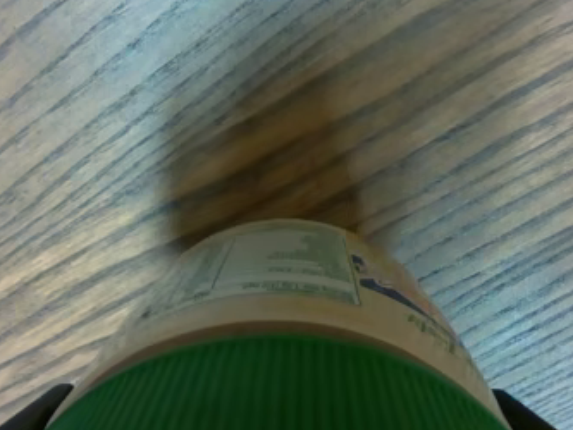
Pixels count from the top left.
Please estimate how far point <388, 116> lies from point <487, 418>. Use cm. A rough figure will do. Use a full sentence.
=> Point <487, 418> lies at a distance from point <388, 116> of about 9 centimeters.
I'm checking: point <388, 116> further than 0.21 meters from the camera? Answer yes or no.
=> No
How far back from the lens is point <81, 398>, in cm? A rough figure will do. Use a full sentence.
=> The distance from the camera to point <81, 398> is 7 centimeters.
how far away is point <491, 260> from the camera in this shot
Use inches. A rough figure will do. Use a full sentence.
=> The range from the camera to point <491, 260> is 6 inches.
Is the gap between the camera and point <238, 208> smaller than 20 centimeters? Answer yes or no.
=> Yes
